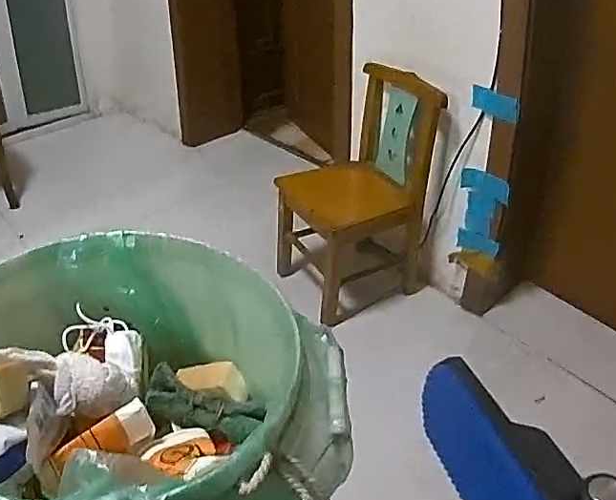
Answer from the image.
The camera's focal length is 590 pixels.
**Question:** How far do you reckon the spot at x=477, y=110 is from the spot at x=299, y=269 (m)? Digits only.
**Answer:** 0.60

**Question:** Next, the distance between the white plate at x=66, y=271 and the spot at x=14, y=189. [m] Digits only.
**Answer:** White plate not found

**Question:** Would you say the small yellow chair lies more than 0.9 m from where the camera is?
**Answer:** Yes

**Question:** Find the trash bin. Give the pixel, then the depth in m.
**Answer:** x=270, y=346, 0.37 m

